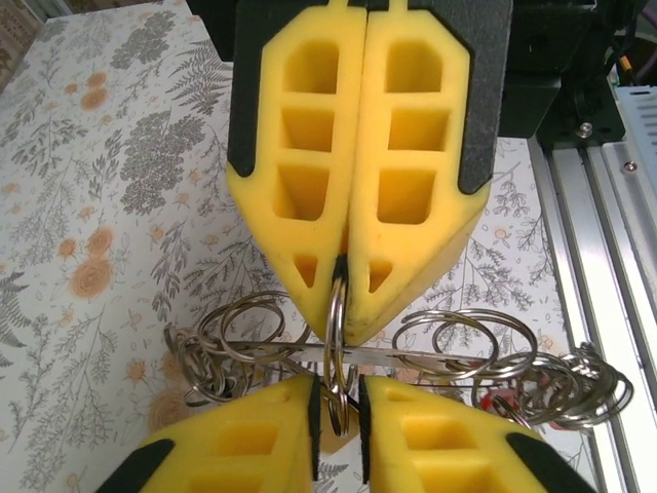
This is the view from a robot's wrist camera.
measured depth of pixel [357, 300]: 7 centimeters
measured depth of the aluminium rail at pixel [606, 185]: 35 centimeters
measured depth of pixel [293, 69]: 8 centimeters
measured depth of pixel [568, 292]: 31 centimeters
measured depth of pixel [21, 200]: 47 centimeters
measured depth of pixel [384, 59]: 7 centimeters
